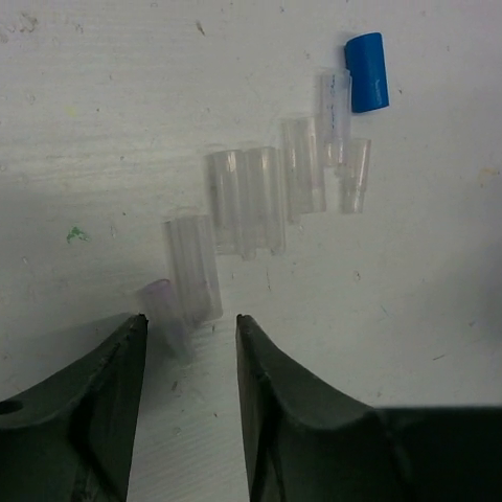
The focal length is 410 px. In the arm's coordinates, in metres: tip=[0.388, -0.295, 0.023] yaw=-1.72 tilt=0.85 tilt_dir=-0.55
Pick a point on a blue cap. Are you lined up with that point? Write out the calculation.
Blue cap: at (364, 51)
Spot straight below the gripper: (184, 314)
Error right in the picture ≈ 0.078 m
Error up in the picture ≈ 0.110 m
Picture right, in the arm's axes = (cos(yaw), sin(yaw)) = (cos(-1.72), sin(-1.72)) = (-0.149, -0.989)
Picture up, in the arm's axes = (-sin(yaw), cos(yaw)) = (0.989, -0.149)
Move = error right × picture right + error up × picture up = 0.078 × (-0.149, -0.989) + 0.110 × (0.989, -0.149) = (0.097, -0.094) m
New position = tip + move = (0.388, -0.295) + (0.097, -0.094) = (0.485, -0.389) m
Length of the move = √(0.097² + (-0.094)²) = 0.135 m
Lined up (within 0.02 m)? 0.135 ≥ 0.02, so no
